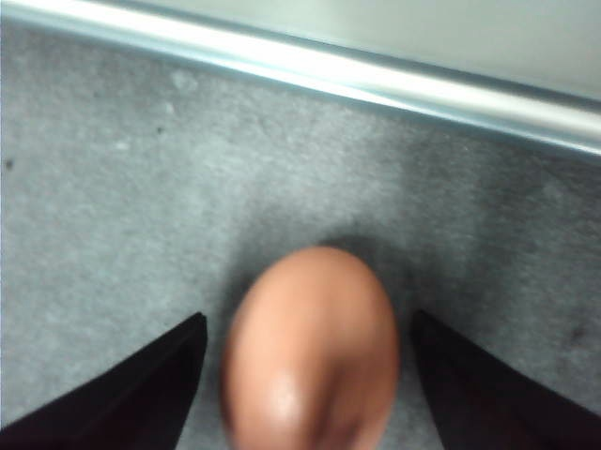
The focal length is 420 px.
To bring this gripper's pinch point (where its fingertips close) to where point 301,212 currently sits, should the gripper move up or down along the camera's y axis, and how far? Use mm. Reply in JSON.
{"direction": "up", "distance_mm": 33}

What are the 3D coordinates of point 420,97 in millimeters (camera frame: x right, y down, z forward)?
(29, -32, 108)

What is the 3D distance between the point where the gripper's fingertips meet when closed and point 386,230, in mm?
37

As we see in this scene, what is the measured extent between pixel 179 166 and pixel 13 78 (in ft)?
0.254

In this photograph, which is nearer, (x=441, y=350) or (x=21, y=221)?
(x=441, y=350)

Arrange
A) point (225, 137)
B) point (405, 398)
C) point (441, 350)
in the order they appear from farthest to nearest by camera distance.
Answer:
1. point (225, 137)
2. point (405, 398)
3. point (441, 350)

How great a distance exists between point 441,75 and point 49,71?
0.460 ft

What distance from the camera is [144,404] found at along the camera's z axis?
8.6 centimetres

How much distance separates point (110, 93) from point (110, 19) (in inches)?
1.32

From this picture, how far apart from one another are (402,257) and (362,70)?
0.181ft

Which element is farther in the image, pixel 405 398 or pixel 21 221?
pixel 21 221

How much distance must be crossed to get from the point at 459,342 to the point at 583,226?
0.186 ft

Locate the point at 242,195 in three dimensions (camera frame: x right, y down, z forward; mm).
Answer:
(-21, -9, 138)

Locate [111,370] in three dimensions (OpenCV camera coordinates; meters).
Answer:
(-0.041, 0.030, 0.088)

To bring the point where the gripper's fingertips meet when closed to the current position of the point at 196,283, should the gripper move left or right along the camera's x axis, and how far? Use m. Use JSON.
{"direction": "left", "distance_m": 0.036}

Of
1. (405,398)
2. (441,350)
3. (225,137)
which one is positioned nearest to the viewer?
(441,350)

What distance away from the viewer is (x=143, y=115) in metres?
0.148

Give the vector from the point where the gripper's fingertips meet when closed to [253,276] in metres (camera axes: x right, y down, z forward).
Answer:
(-0.018, -0.013, 0.009)

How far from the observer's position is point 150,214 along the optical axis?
0.462 ft

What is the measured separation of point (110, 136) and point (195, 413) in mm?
97

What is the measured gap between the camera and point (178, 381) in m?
0.102

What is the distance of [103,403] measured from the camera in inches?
2.99

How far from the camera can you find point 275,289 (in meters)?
0.101

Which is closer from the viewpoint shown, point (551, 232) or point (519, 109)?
point (519, 109)

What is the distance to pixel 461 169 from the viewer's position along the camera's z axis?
5.14 inches

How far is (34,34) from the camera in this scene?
0.528 ft

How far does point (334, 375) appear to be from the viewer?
9.1 cm
